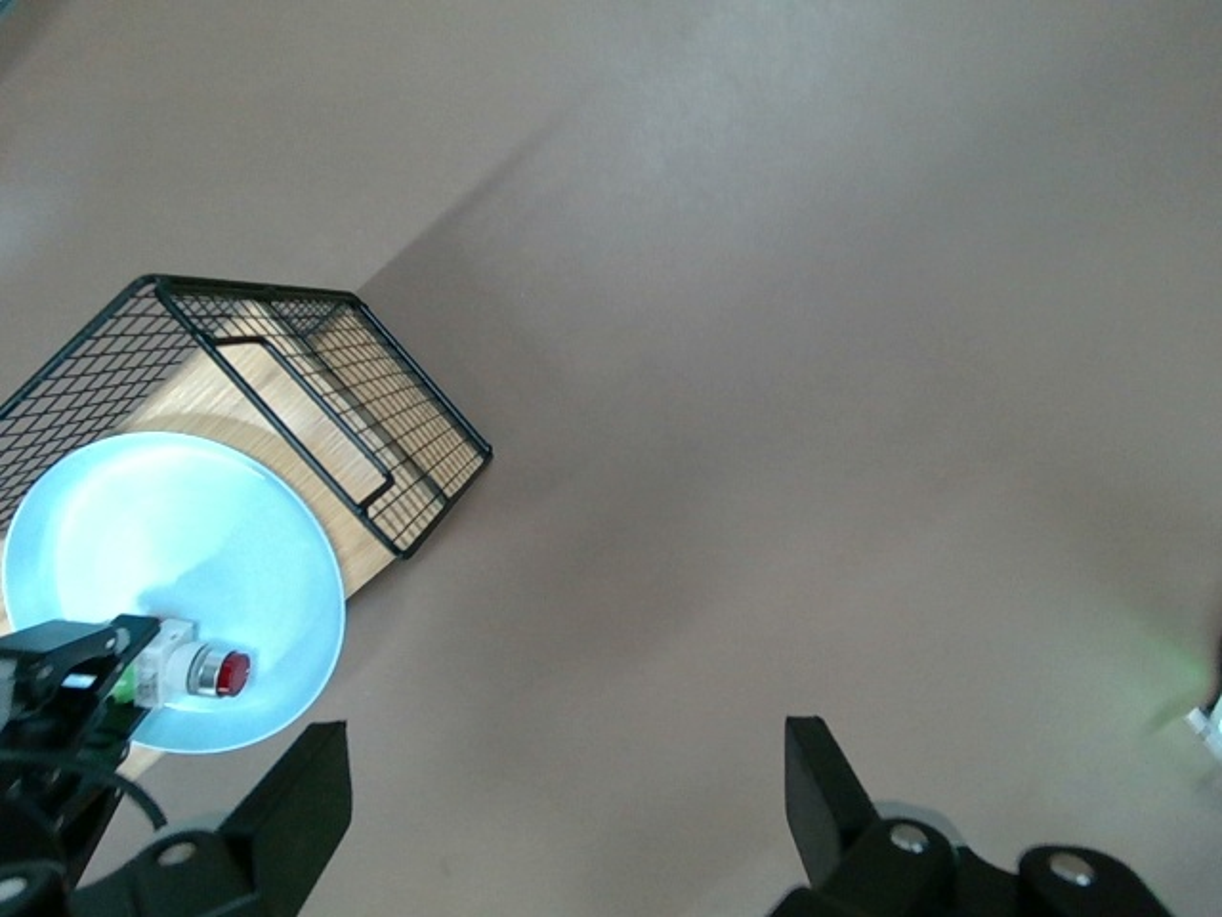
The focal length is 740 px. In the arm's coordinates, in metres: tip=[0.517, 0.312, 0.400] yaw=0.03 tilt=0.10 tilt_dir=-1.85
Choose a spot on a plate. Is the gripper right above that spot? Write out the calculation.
Plate: pixel (146, 524)
Where the gripper would land: (611, 430)
Error right in the image: about -0.249 m
Error up in the image: about -0.021 m
Image right, in the arm's axes = (cos(yaw), sin(yaw)) = (cos(0.03), sin(0.03)) = (1.000, 0.030)
Image up, in the arm's axes = (-sin(yaw), cos(yaw)) = (-0.030, 1.000)
Move = error right * image right + error up * image up = -0.249 * (1.000, 0.030) + (-0.021) * (-0.030, 1.000) = (-0.248, -0.028) m
New position = tip + move = (0.517, 0.312) + (-0.248, -0.028) = (0.269, 0.284) m
Distance to move = sqrt((-0.248)^2 + (-0.028)^2) = 0.250 m
Lined up (within 0.02 m)? 0.250 >= 0.02, so no
